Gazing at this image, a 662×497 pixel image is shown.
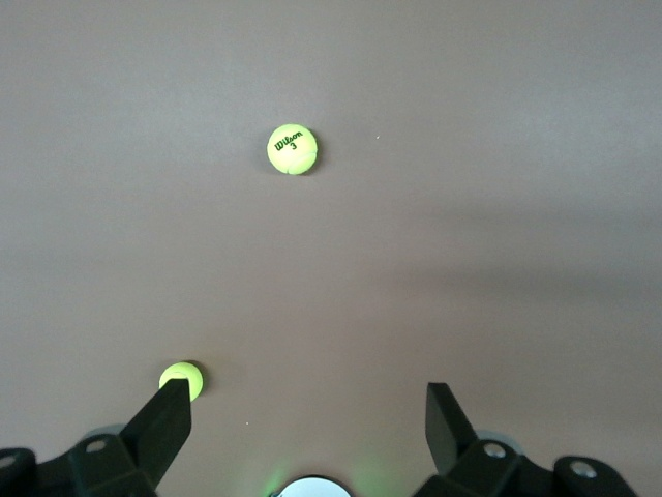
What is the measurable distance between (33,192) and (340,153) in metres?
0.490

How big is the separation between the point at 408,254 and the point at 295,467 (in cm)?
43.9

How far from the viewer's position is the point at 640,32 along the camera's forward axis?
539 millimetres

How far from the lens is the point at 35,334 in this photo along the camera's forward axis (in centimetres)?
68.6

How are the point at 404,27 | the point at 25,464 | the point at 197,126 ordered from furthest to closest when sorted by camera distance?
the point at 197,126 > the point at 404,27 > the point at 25,464

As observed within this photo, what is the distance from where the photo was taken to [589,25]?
1.769ft

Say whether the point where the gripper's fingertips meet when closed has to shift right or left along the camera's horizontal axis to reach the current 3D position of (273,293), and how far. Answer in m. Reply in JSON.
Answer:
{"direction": "left", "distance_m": 0.088}

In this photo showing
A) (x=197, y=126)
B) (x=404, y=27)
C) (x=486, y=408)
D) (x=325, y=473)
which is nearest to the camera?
(x=404, y=27)

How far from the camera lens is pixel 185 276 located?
2.130 ft

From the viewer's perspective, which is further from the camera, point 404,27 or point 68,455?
point 404,27

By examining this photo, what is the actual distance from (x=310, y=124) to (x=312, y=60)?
0.288ft

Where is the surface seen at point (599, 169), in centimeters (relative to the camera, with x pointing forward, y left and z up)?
(58.1, -38.8, 12.2)

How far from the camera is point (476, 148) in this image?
22.93 inches

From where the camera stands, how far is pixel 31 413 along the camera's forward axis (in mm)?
722

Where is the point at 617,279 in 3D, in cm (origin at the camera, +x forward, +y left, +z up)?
(61.5, -43.8, -4.0)

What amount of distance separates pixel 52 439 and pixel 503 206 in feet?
2.911

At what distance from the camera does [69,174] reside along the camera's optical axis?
2.037 feet

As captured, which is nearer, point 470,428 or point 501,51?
point 470,428

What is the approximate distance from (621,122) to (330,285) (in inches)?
19.01

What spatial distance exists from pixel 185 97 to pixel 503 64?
45.7 cm

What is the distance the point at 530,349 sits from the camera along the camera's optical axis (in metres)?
0.648

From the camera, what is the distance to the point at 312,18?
554 mm

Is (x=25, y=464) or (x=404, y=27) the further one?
(x=404, y=27)

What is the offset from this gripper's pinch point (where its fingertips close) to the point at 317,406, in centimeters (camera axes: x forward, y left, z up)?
(52.6, 1.9, -20.2)

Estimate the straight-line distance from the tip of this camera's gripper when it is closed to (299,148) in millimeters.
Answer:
429

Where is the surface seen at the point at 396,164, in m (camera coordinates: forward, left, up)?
(0.593, -0.092, 0.131)

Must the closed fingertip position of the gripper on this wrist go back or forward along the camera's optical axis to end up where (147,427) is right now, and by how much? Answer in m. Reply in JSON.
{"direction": "back", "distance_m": 0.045}
